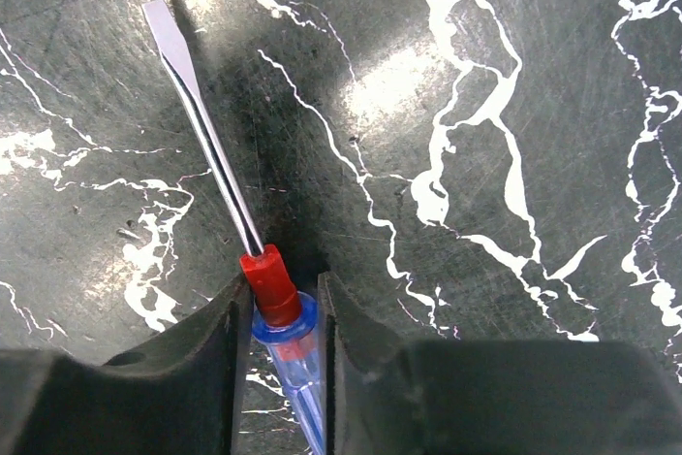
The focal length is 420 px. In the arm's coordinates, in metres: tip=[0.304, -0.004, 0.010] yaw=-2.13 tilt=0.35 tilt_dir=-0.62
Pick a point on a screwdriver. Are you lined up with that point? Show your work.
Screwdriver: pixel (283, 324)
Where the gripper would land: (283, 281)
Offset right in the image ~ 0.000 m
Offset up in the image ~ -0.008 m
Image right, in the arm's axes = (cos(yaw), sin(yaw)) = (cos(-2.13), sin(-2.13)) = (-0.531, -0.848)
Image up, in the arm's axes = (-sin(yaw), cos(yaw)) = (0.848, -0.531)
Move = offset right * image right + offset up * image up = 0.000 * (-0.531, -0.848) + (-0.008) * (0.848, -0.531) = (-0.007, 0.004) m
Goal = tip + move = (0.304, -0.004) + (-0.007, 0.004) = (0.297, 0.000) m
Distance to move = sqrt((-0.007)**2 + 0.004**2) = 0.008 m
Lined up (within 0.02 m)? 0.008 < 0.02, so yes
